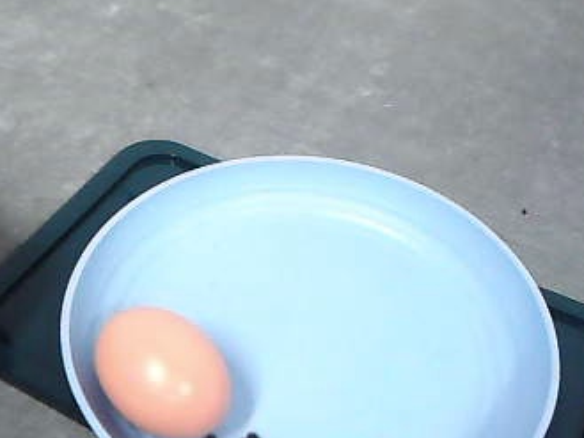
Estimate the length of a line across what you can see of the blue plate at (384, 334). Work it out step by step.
Physical size ≈ 19.5 cm
Edge pixels: (72, 277), (554, 404)
Apparent size = √((554 - 72)² + (404 - 277)²) = 498 px
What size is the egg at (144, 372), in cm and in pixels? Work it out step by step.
Physical size ≈ 4.9 cm
Edge pixels: (96, 372), (228, 372)
Apparent size = 228 - 96 = 132 px
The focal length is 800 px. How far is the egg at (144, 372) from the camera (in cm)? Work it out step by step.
Depth = focal length · physical size / apparent size = 800 · 4.9 / 132 = 29.7 cm
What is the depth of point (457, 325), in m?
0.350
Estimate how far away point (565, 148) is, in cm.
45.7
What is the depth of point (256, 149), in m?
0.447
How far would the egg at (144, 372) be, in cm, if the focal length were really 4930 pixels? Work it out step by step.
Depth = focal length · physical size / apparent size = 4930 · 4.9 / 132 = 183.0 cm
